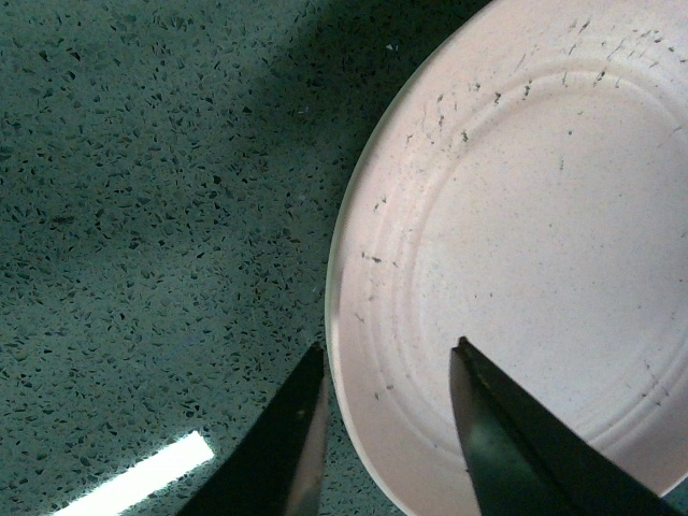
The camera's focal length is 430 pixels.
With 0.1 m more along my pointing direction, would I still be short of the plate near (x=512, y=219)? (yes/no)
No.
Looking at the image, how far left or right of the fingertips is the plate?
0.056 m to the right.
